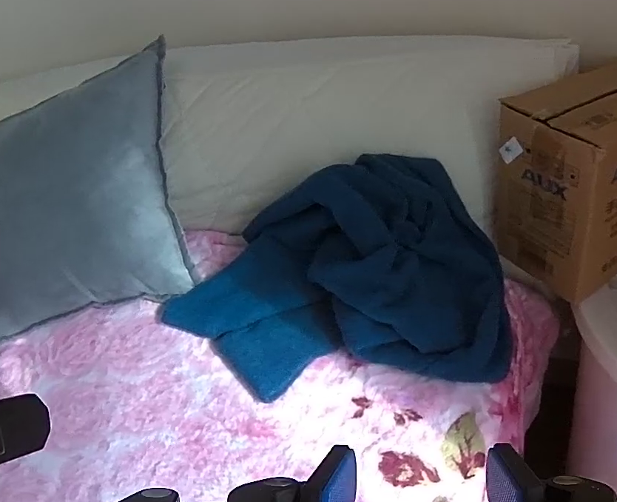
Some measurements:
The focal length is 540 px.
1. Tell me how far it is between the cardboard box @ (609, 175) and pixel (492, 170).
180 millimeters
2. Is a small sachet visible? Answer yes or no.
No
